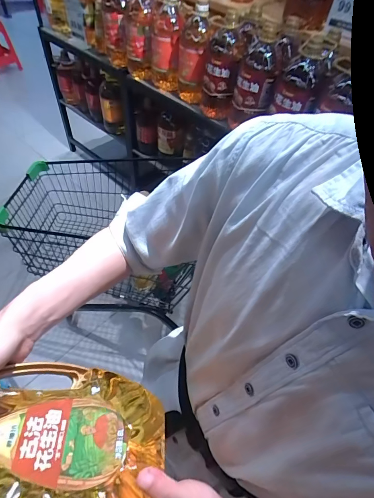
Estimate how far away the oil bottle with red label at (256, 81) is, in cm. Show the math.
Edges: (268, 21), (244, 121)
Actual span ≈ 38.4 cm
Span in pixels = √((268 - 244)² + (121 - 21)²) = 103 px
Focal length ≈ 300 px
Distance = focal length × actual span / span in pixels = 300 × 38.4 / 103 = 111.8 cm
